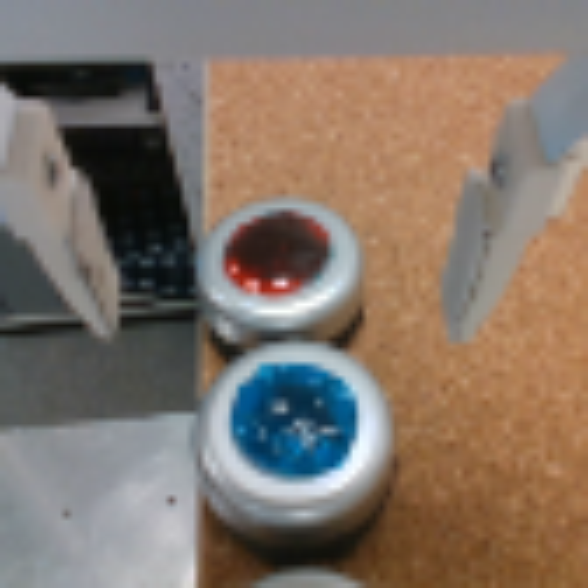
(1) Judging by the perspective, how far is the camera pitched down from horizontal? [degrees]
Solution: 52 deg
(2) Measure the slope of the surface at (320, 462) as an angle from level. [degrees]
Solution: 26 deg
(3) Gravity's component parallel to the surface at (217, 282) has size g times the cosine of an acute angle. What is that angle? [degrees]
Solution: 67 deg
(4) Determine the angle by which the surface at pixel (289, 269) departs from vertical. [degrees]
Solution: 77 deg
